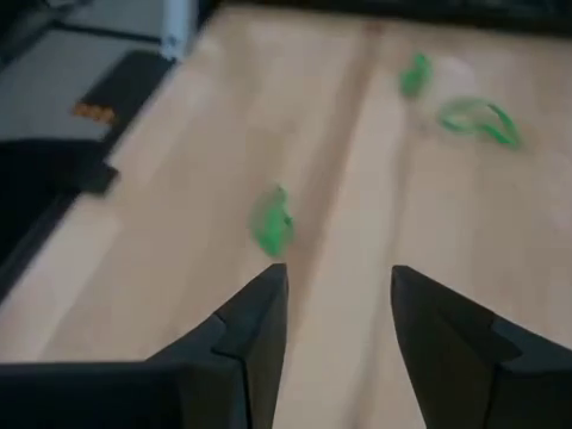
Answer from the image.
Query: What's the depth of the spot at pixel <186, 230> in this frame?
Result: 26.6 cm
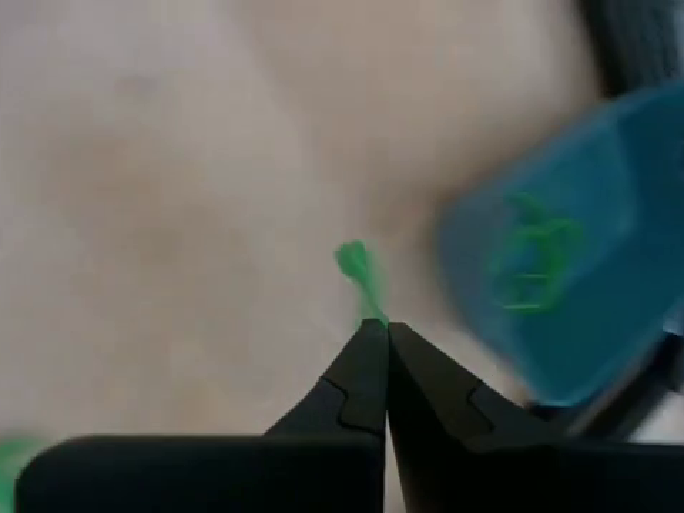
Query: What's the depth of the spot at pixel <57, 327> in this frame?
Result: 17.4 cm
